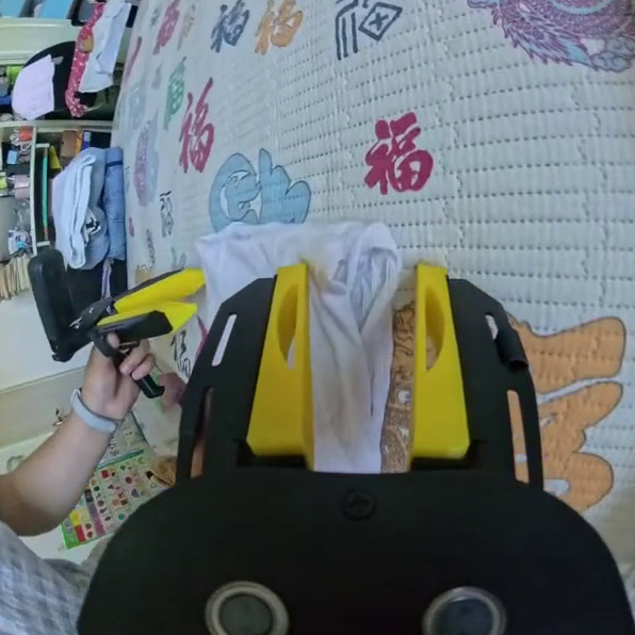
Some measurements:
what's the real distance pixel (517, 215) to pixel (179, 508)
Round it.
15 cm
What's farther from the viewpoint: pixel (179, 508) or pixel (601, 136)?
pixel (601, 136)
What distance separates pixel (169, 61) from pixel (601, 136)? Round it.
55 cm
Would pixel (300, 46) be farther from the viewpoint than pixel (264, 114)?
no
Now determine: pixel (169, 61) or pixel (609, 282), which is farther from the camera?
pixel (169, 61)
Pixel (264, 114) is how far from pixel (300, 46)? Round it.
6 cm
